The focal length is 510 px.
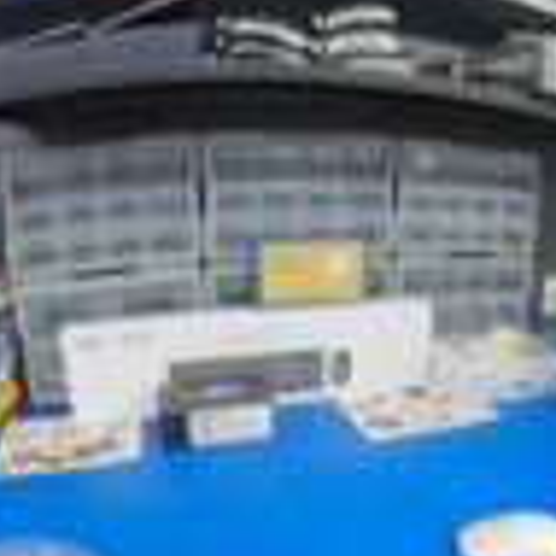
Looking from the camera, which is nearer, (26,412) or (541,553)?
(541,553)

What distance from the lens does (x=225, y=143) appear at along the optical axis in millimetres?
694

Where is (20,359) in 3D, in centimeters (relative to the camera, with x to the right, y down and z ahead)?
(-39.6, 10.8, 70.8)

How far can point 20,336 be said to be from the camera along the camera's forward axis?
2.283 ft

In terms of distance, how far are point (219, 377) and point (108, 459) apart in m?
0.19

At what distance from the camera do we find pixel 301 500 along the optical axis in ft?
1.62

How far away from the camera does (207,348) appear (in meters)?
0.68

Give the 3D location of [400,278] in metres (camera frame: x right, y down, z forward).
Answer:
(0.191, -0.004, 0.790)

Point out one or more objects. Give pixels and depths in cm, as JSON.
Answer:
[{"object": "blue mat", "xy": [272, 535], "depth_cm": 43.7}, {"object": "white mouse", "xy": [523, 541], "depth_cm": 35.9}]

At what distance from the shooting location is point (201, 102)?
32.61 inches

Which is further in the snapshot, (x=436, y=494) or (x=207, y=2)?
(x=207, y=2)

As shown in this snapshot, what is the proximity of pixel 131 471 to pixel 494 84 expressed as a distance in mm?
683

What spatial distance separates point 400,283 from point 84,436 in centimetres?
52.1

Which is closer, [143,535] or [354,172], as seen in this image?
[143,535]

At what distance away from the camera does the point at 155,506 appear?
0.48 metres

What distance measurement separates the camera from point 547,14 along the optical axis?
70.3 cm

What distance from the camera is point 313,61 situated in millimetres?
688

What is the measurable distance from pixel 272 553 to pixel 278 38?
0.62 meters
